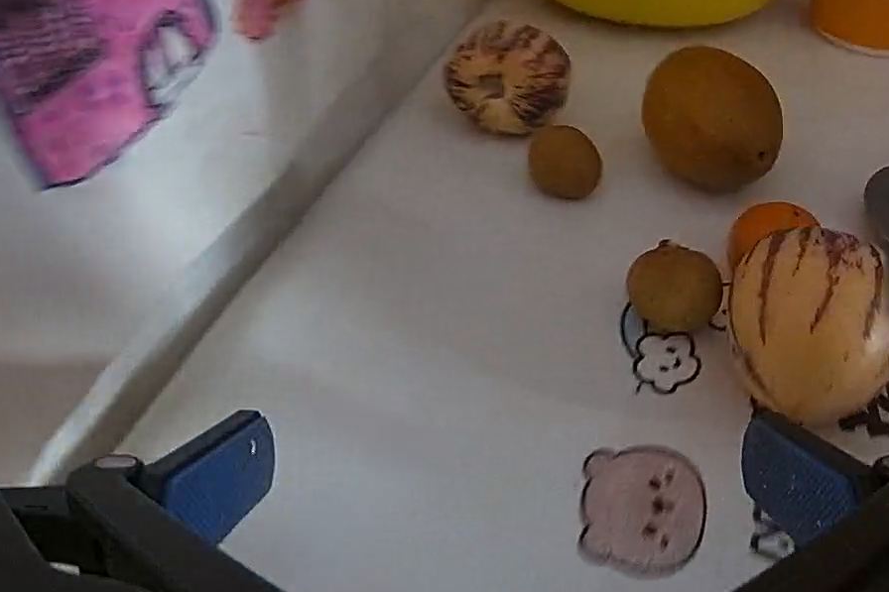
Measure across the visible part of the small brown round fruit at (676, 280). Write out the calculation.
Real span ≈ 2.6 cm
Edges: (660, 331), (688, 248)
Span in the image = √((688 - 660)² + (331 - 248)²) = 88 px
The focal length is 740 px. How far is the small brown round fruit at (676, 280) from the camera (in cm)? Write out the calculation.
Depth = focal length · real span / span in the image = 740 · 2.6 / 88 = 21.9 cm
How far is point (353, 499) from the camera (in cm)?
17.1
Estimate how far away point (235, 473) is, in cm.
12.3
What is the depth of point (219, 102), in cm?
19.6
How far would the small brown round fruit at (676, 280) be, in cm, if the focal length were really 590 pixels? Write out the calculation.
Depth = focal length · real span / span in the image = 590 · 2.6 / 88 = 17.4 cm
